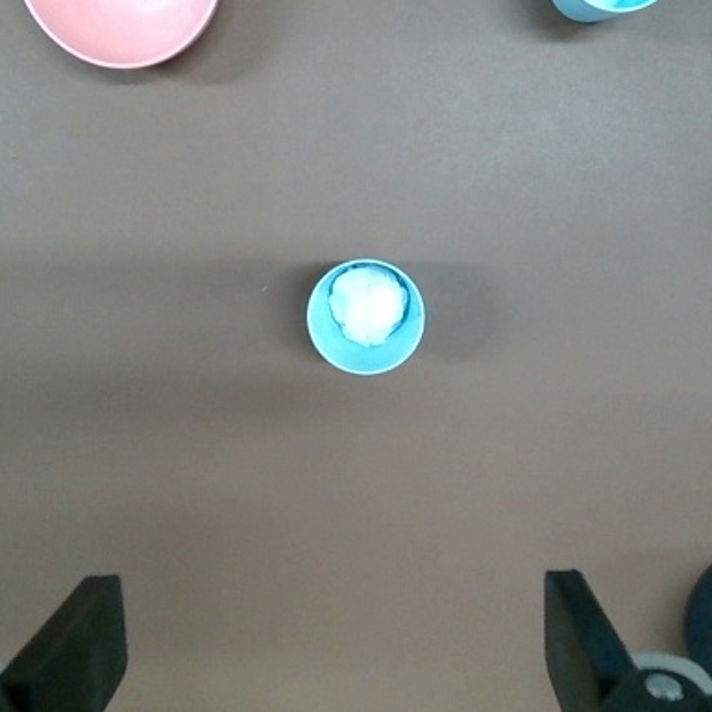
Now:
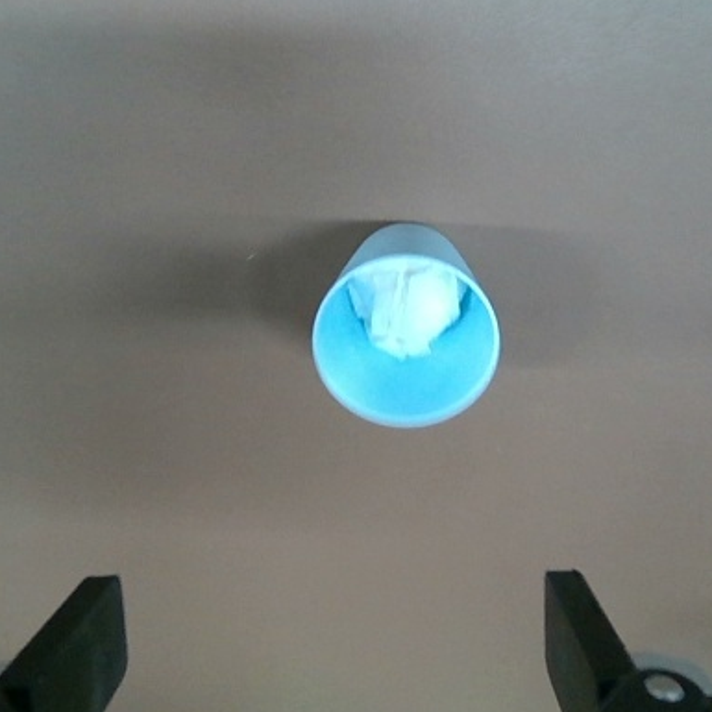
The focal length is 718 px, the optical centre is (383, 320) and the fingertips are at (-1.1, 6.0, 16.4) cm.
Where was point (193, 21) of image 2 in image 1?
[231, 138]
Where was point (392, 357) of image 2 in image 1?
[361, 345]
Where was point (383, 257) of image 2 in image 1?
[352, 270]
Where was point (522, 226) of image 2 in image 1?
[444, 259]
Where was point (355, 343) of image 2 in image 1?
[335, 336]
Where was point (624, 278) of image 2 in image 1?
[517, 293]
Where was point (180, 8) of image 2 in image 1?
[223, 131]
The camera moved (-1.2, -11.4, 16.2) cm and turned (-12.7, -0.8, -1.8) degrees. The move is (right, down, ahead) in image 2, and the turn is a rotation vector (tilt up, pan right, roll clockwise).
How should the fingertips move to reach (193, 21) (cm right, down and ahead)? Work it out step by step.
Same point in image 1: (231, 138)
Lens distortion: small
Corrected for the turn = (231, 138) rotated by (12.7, 0.8, 1.8) degrees = (238, -49)
Disparity in y = -49 - 21 = -70 px
Pixels from centre = -49 - 320 = -369 px
Depth = (focal length * move down - pixels from centre * move ahead) / disparity = (718 * (-11.4) - (-369) * 16.2) / (-70) = (-8185.2 - (-5977.8)) / (-70) = -2207.4 / (-70) = 31.5 cm
Right of the camera ~ -8.5 cm
Down from the camera ~ -13.3 cm
Offset = (right, down, depth) - fingertips = (-8.5, -13.3, 31.5) - (-1.1, 6.0, 16.4) = (-7.4, -19.3, 15.1) cm
Would the fingertips close on that exact spot? no
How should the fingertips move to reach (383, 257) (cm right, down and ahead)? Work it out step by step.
Same point in image 1: (352, 270)
Lens distortion: small
Corrected for the turn = (352, 270) rotated by (12.7, 0.8, 1.8) degrees = (365, 104)
Disparity in y = 104 - 257 = -153 px
Pixels from centre = 104 - 320 = -216 px
Depth = (focal length * move down - pixels from centre * move ahead) / disparity = (718 * (-11.4) - (-216) * 16.2) / (-153) = (-8185.2 - (-3499.2)) / (-153) = -4686 / (-153) = 30.6 cm
Right of the camera = (x - centre x) * depth / focal length = (383 - 383) * 30.6 / 718 = 0.0 cm
Down from the camera = (y - centre y) * depth / focal length = (257 - 320) * 30.6 / 718 = -2.7 cm
Offset = (right, down, depth) - fingertips = (0.0, -2.7, 30.6) - (-1.1, 6.0, 16.4) = (1.1, -8.7, 14.2) cm
Would the fingertips close on that exact spot? no
